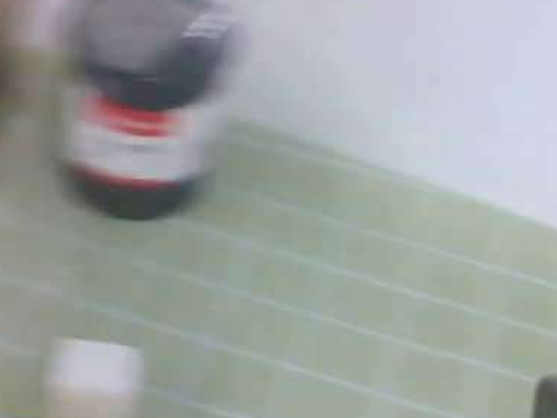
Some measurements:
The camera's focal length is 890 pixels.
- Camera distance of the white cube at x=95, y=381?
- About 382 mm.
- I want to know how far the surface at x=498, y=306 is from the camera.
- About 506 mm.
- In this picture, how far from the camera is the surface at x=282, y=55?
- About 554 mm.
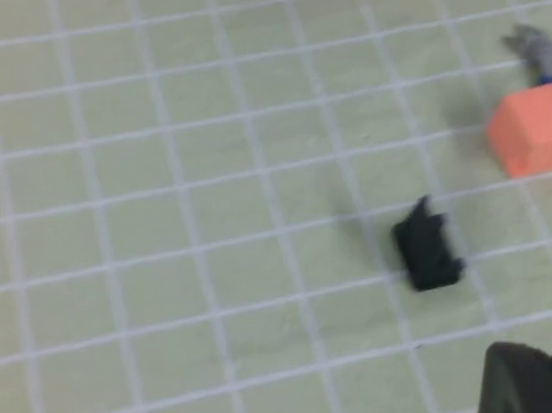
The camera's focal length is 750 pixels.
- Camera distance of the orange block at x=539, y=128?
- About 421 mm.
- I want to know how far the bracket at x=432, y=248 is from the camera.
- About 381 mm.
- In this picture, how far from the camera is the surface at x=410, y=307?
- About 405 mm.
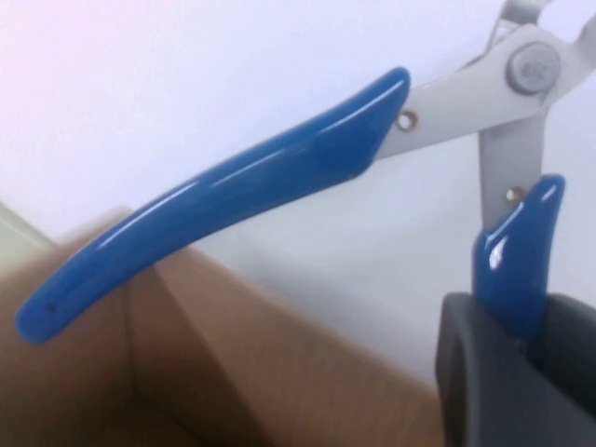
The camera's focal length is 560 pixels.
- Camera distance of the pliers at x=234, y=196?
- About 121 mm.
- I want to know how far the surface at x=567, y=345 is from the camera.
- About 99 mm.
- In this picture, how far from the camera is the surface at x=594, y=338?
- About 94 mm.
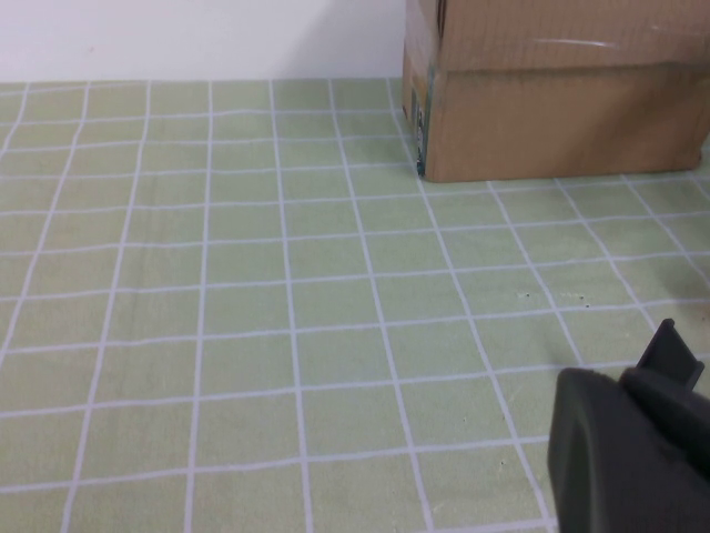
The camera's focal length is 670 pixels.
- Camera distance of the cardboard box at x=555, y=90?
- About 426 mm.
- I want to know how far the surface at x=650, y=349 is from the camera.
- About 307 mm.
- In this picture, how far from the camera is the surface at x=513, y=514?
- About 284 mm.
